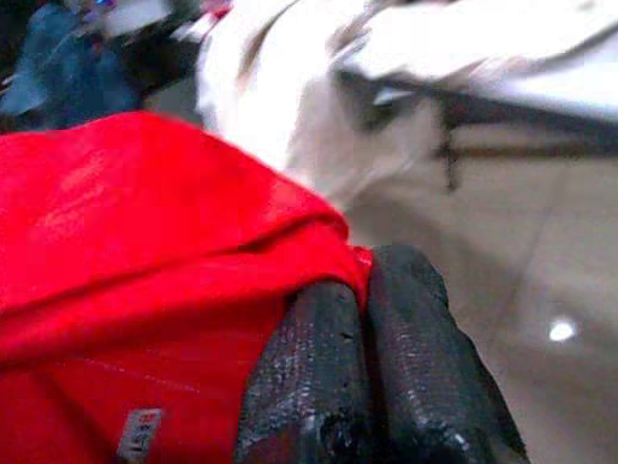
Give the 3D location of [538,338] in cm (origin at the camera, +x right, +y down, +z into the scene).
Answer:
(43.5, 20.3, 90.9)

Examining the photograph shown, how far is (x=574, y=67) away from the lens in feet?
0.673

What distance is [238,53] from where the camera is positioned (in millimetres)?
391

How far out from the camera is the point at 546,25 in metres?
0.225

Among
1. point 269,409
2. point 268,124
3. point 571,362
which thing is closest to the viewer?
point 269,409

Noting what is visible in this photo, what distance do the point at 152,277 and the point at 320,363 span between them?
30mm

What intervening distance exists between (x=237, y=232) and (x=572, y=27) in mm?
205

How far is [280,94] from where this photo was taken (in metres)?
0.389

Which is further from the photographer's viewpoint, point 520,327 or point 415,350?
point 520,327

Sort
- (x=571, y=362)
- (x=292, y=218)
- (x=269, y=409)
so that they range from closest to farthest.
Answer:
(x=269, y=409) → (x=292, y=218) → (x=571, y=362)

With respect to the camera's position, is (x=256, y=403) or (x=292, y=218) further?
(x=292, y=218)

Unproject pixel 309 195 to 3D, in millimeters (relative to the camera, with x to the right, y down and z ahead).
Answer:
(0, -7, 96)

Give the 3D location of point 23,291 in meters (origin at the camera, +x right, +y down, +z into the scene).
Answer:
(-0.040, 0.008, 0.068)

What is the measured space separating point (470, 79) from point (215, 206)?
0.189 m

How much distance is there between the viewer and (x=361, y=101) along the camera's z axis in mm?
359

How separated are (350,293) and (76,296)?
0.041 metres

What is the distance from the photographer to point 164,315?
0.232ft

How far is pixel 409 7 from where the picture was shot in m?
0.337

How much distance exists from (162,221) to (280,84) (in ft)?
1.085

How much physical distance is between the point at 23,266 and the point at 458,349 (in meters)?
0.063

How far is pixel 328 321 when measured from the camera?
67 mm

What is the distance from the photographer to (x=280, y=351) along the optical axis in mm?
64

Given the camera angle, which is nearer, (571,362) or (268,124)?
(268,124)
